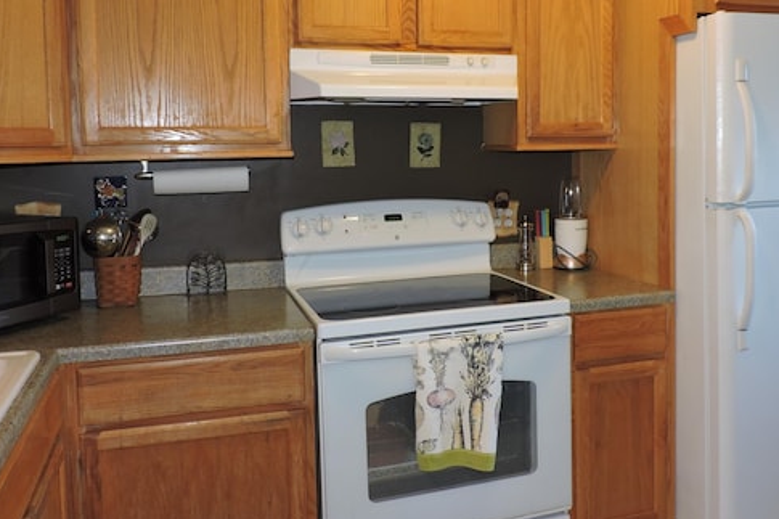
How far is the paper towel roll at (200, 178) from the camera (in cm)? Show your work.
Edges: (151, 183), (250, 178)
Physical span: about 32.1 cm
Span in pixels = sqrt((250 - 151)^2 + (183 - 178)^2) = 99 px
Focal length: about 730 px
Distance from the camera = focal length * physical span / span in pixels = 730 * 32.1 / 99 = 236.7 cm
